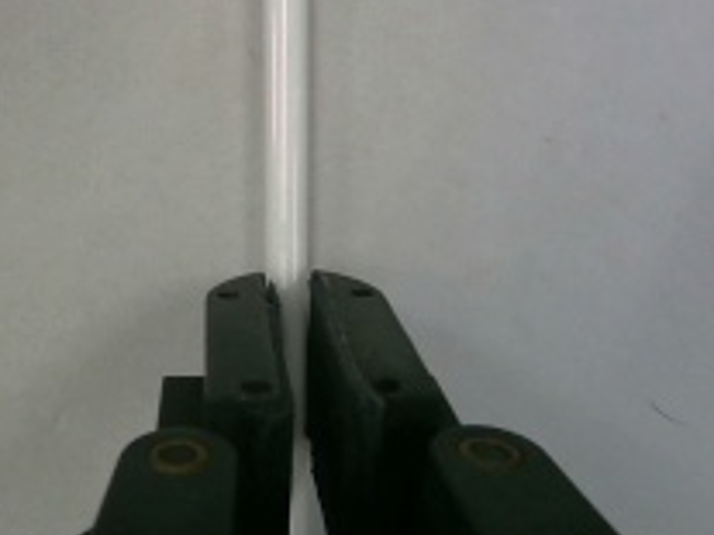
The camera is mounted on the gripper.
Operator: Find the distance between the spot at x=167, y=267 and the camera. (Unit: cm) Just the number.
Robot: 10.9
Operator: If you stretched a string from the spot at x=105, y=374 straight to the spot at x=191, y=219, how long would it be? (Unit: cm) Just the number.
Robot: 2.6
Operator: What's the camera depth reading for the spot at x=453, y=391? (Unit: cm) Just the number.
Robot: 11.6
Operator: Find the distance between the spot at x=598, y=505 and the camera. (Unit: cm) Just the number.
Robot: 11.8
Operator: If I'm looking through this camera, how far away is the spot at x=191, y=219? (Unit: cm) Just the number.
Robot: 11.0
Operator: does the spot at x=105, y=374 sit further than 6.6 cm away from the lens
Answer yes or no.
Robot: yes
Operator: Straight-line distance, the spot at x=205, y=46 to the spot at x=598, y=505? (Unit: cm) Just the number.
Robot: 9.1
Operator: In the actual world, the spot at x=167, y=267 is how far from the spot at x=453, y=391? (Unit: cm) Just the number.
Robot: 4.7
